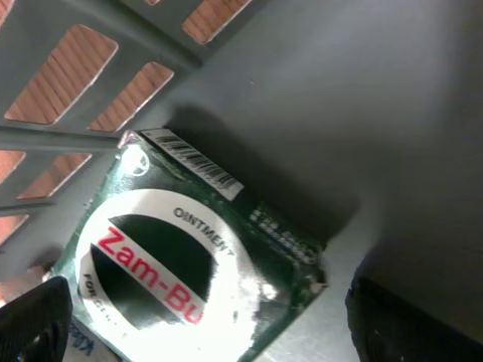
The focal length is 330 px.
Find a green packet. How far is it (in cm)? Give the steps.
Position in the image: (191, 270)
Edge pixels: (91, 205), (276, 336)
Size in pixels = √((276 - 91)² + (336 - 205)²) = 227 px
Real size ≈ 6.2 cm
Depth = focal length · real size / size in pixels = 330 · 6.2 / 227 = 9.0 cm
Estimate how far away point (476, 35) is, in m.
0.078
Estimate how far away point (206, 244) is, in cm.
8.5
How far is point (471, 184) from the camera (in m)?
0.082
